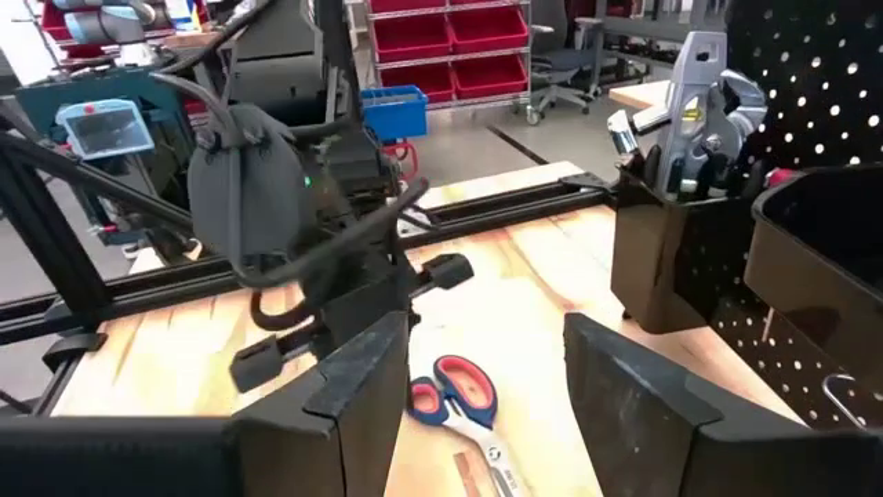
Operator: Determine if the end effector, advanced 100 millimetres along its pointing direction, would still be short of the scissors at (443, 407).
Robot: yep
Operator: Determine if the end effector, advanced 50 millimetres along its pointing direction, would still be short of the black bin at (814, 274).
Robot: yep
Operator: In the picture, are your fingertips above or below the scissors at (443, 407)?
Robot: above
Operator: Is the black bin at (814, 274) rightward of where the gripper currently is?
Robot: yep
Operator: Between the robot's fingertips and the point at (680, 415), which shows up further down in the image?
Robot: the point at (680, 415)
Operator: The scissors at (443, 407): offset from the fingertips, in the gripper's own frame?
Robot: 0.011 metres left, then 0.214 metres down, then 0.225 metres forward
